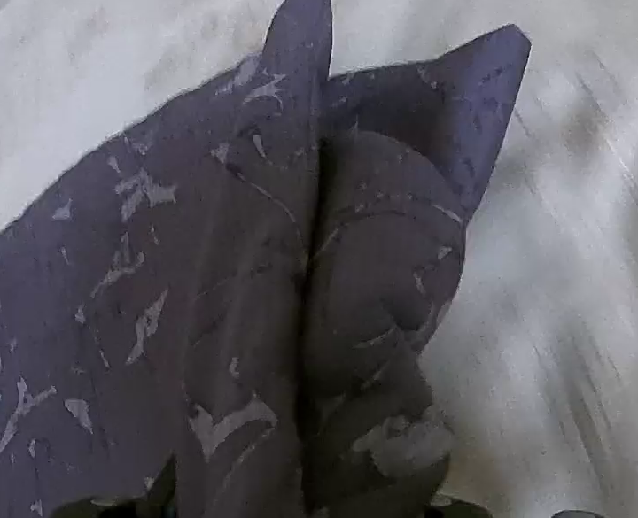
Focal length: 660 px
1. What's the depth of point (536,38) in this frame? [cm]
roughly 22.8 centimetres
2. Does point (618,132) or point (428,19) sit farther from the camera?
point (428,19)
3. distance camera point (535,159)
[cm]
roughly 20.4 centimetres
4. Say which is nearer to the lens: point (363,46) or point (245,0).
point (363,46)
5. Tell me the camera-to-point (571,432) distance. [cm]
roughly 15.1 centimetres
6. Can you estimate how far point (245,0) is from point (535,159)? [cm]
roughly 24.7 centimetres
